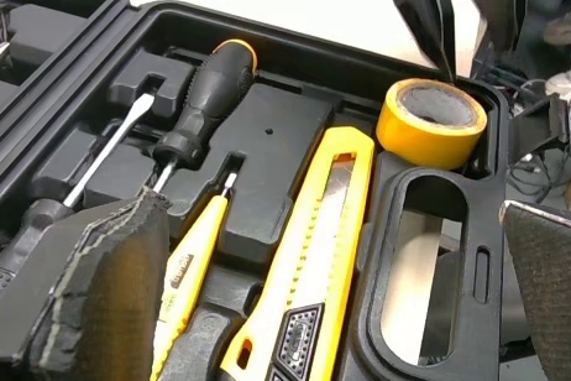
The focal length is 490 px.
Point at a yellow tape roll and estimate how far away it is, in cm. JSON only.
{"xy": [431, 124], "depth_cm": 20.8}
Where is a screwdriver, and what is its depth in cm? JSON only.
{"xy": [187, 266], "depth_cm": 17.3}
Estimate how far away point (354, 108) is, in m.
0.247
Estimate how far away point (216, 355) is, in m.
0.154
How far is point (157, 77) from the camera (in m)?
0.229
